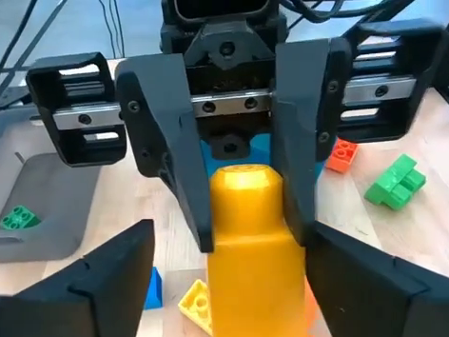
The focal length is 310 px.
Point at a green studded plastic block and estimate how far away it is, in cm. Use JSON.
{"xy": [395, 187], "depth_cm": 34.4}
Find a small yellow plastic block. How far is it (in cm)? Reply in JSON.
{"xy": [194, 304], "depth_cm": 28.7}
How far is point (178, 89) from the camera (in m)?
0.121
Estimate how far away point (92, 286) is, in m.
0.061
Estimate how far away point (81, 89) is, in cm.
15.5
